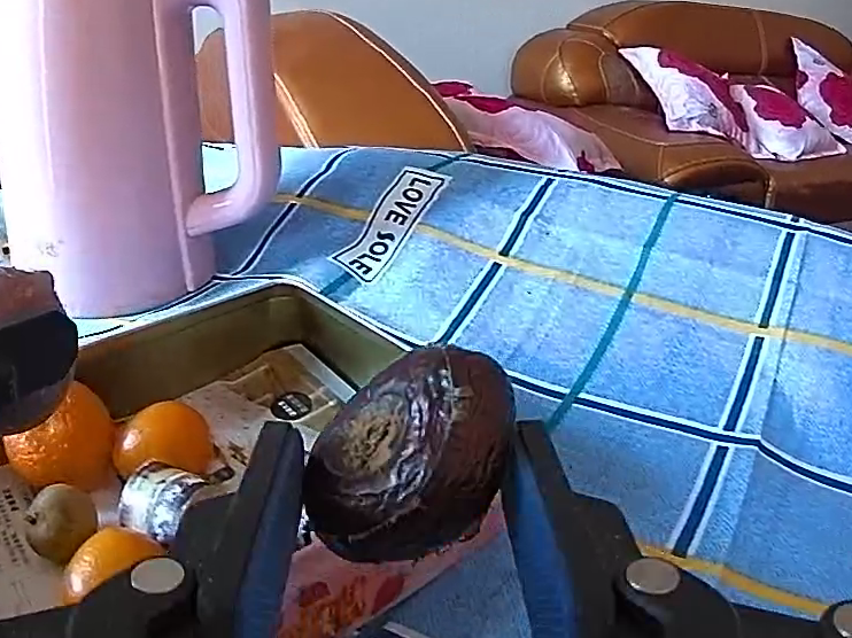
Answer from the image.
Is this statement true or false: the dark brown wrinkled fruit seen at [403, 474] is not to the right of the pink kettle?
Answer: false
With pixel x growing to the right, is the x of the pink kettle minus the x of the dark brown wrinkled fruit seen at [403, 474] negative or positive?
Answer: negative
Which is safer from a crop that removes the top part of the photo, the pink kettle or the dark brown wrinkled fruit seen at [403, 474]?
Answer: the dark brown wrinkled fruit
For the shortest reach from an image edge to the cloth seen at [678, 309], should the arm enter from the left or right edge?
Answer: right
